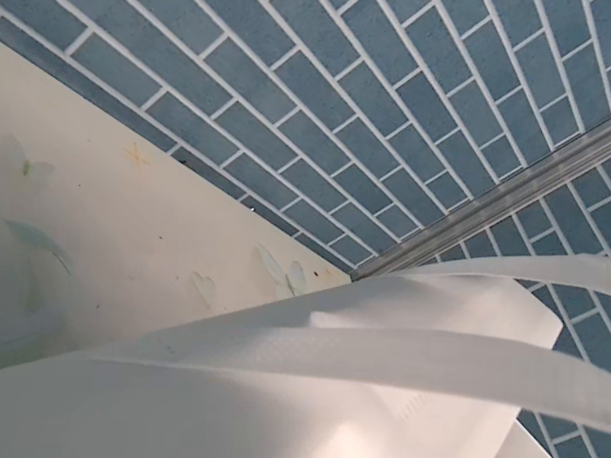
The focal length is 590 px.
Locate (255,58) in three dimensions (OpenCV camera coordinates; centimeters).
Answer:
(-5.3, -15.5, 60.0)

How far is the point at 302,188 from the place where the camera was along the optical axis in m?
0.78

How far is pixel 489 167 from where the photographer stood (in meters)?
0.86

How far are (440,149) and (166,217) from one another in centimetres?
40.1

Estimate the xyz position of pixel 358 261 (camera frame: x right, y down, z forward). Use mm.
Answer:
(82, 57, 963)

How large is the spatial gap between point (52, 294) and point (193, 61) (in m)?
0.28

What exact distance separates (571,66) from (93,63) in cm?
55.2

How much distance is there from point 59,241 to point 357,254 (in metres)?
0.58

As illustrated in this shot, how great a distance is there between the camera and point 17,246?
0.39 metres

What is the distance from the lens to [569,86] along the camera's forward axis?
2.541 feet

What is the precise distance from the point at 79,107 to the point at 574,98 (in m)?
0.61

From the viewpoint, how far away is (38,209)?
0.42 metres

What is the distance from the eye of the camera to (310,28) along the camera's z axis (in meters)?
0.59

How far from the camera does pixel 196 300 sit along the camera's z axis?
1.760 ft

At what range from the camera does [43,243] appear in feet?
1.34

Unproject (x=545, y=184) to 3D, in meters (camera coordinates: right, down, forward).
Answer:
(0.339, -0.053, 0.872)

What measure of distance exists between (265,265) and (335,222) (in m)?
0.19

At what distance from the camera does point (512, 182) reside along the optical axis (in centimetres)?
89.1
